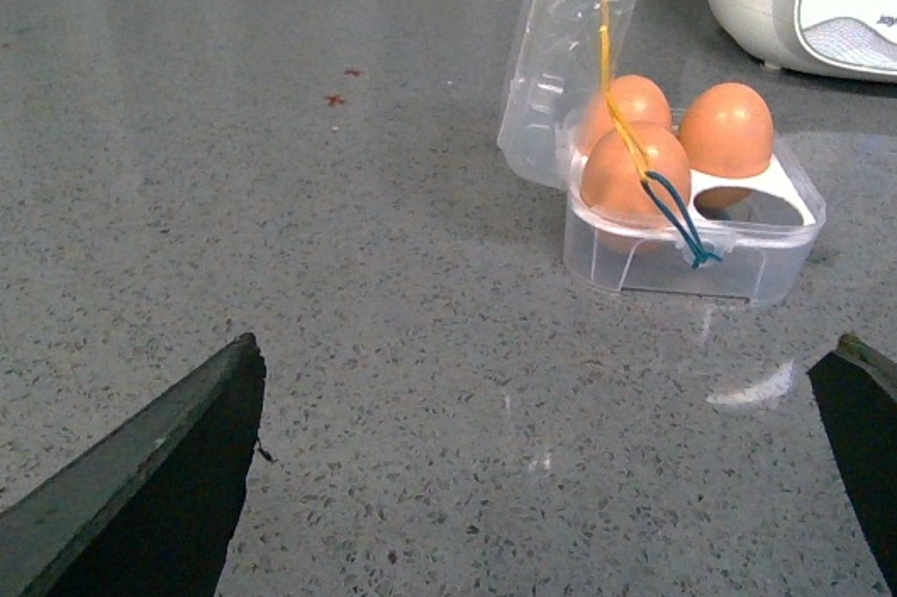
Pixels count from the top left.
sideways alignment to the egg seen at <640, 97> (centimetres): right: 6.1
tool tip to the egg seen at <640, 97> along axis (centimetres): 20.0
